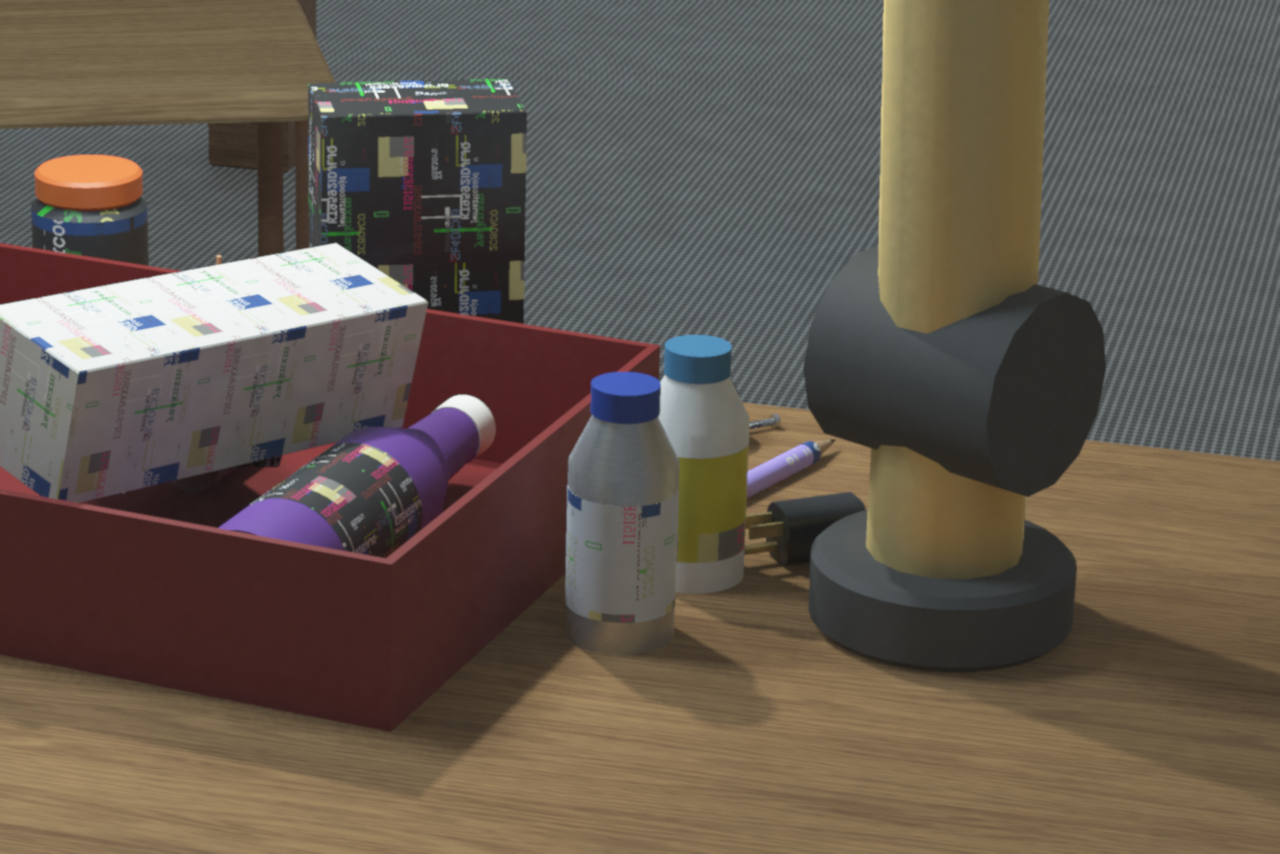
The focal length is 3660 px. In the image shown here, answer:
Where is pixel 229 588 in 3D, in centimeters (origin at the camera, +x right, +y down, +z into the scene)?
(-17.0, 6.7, 151.7)

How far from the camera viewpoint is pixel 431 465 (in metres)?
1.660

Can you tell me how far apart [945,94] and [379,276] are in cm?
31.7

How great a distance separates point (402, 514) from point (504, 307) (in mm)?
227

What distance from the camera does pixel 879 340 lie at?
61.53 inches

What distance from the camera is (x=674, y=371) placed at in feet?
5.357

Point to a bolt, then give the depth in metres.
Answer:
[770, 422], 1.855 metres

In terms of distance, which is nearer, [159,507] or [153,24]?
[159,507]

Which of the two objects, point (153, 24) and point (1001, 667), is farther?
point (153, 24)

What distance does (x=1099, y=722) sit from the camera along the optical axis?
5.045 ft

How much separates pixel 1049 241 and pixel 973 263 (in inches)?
124.94

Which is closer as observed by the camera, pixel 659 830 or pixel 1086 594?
pixel 659 830

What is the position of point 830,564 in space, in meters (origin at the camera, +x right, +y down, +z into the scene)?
(0.083, 0.060, 1.602)

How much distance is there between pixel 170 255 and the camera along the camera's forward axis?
453.1 centimetres

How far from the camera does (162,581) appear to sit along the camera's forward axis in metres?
1.529

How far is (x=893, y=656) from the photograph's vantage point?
1581 millimetres

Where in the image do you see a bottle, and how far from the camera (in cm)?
[622,521], 156.8 cm

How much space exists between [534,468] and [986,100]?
26.6 centimetres

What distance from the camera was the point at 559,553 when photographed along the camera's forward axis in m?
1.662
